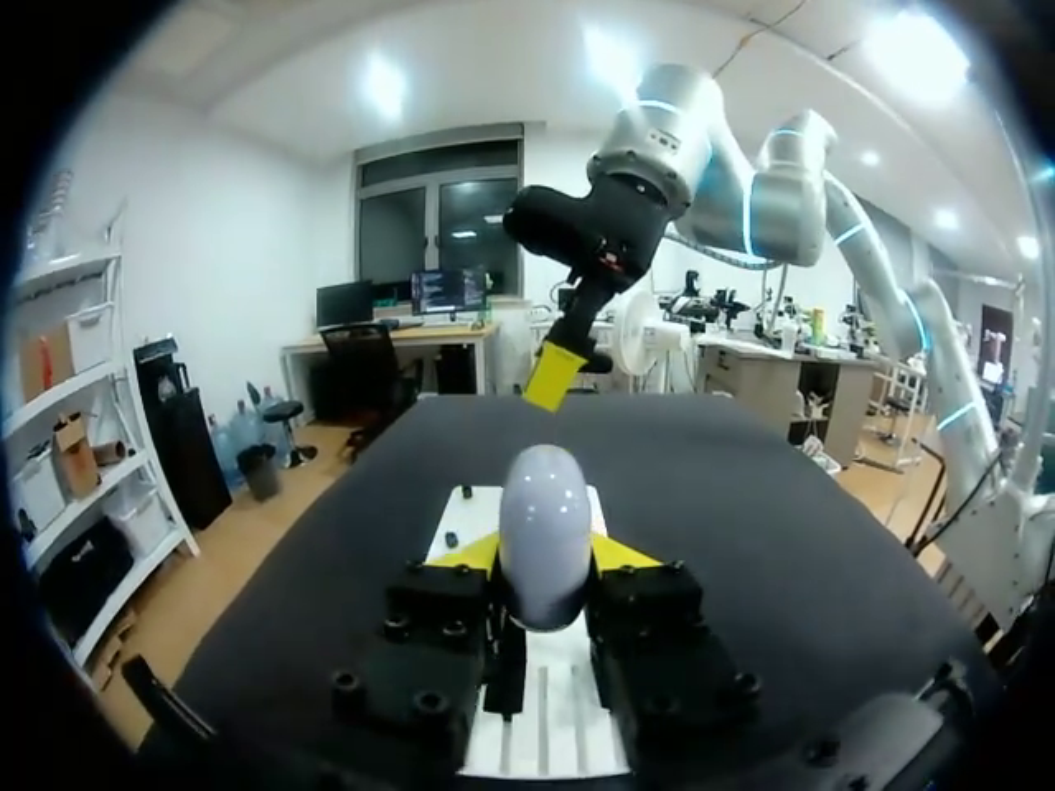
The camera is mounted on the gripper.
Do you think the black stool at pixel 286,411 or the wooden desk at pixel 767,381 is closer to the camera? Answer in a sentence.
Checking the black stool at pixel 286,411 against the wooden desk at pixel 767,381, the one with less depth is the wooden desk.

